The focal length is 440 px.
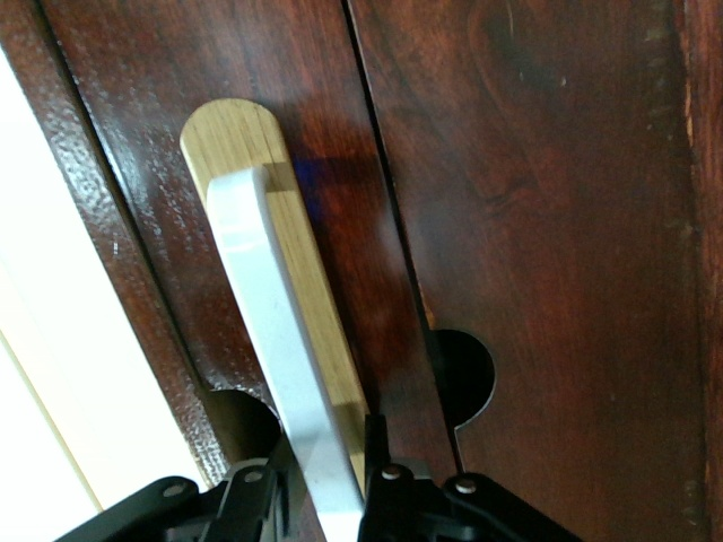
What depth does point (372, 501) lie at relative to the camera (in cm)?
10.3

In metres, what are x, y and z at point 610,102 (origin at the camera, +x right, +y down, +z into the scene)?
(0.076, -0.055, 0.135)

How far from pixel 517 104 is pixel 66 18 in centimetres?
12.9

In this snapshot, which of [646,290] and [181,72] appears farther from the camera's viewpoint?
[646,290]

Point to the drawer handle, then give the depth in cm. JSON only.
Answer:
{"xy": [284, 351], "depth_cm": 11.5}

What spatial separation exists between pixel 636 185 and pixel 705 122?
28mm

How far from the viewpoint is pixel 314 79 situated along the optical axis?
0.416 ft

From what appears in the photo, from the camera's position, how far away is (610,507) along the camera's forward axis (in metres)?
0.182

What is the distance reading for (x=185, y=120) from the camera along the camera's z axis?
127mm

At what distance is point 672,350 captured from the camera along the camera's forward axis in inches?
6.41

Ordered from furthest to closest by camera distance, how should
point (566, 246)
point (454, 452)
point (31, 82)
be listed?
1. point (454, 452)
2. point (566, 246)
3. point (31, 82)

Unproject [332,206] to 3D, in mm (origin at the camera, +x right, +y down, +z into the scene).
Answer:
(-10, -22, 138)

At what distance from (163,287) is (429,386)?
9.8 cm

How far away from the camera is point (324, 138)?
5.18 inches

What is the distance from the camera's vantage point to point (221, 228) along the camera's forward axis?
0.108m

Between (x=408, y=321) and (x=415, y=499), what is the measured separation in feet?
0.196

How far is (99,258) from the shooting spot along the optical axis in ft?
0.449

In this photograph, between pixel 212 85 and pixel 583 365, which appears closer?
pixel 212 85
